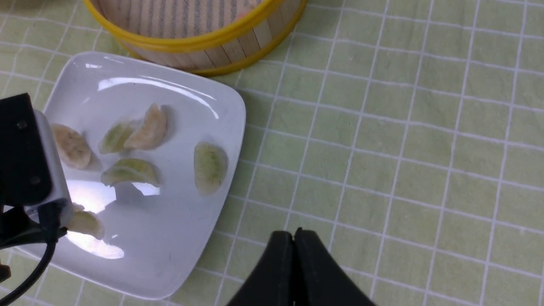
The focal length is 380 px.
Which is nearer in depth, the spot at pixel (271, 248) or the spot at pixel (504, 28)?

The spot at pixel (271, 248)

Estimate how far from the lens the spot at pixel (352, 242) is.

~0.377 m

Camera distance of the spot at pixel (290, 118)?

~0.416 m

